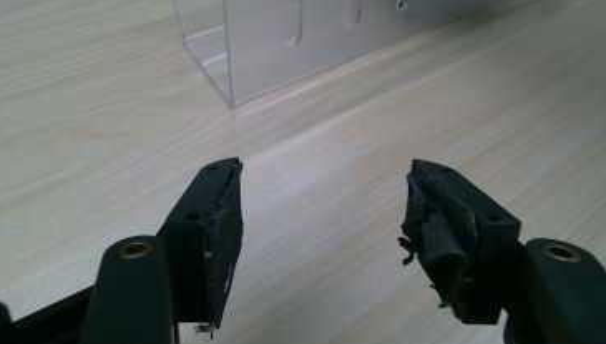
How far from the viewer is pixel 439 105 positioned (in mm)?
216

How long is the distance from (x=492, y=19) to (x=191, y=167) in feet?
0.822

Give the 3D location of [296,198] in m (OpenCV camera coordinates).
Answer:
(-0.003, 0.012, 0.171)

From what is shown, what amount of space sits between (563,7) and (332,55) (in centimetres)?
22.1

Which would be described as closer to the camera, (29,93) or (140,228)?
(140,228)

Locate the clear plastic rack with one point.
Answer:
[309,27]

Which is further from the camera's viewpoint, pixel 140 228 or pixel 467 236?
pixel 140 228

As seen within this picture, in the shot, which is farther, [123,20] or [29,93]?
[123,20]

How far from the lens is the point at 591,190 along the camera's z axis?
0.192 metres

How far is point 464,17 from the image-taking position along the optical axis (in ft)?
0.895

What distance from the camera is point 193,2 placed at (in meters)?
0.208

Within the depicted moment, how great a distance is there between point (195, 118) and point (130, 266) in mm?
138

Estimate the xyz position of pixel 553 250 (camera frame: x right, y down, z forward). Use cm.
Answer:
(4.8, 1.5, 6.9)

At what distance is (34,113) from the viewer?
182 millimetres

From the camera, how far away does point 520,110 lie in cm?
22.1

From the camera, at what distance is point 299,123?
19.7cm

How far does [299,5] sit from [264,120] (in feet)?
0.197

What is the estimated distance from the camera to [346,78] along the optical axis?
22.0cm
